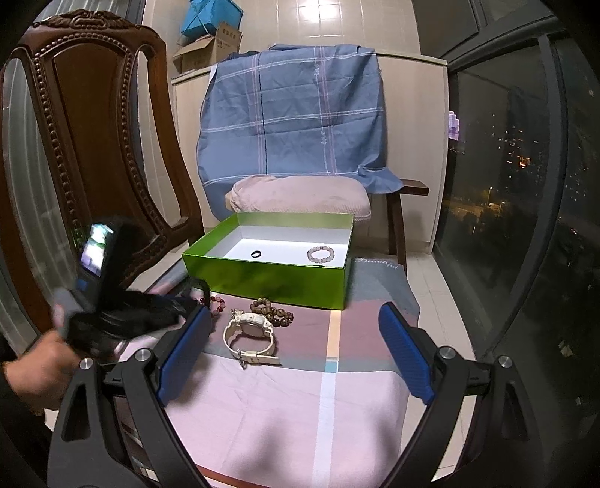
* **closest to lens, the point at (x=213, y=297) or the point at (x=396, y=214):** The point at (x=213, y=297)
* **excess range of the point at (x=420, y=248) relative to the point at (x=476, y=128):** 53.9cm
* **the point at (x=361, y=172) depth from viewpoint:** 99.0cm
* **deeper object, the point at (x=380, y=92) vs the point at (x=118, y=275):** The point at (x=380, y=92)
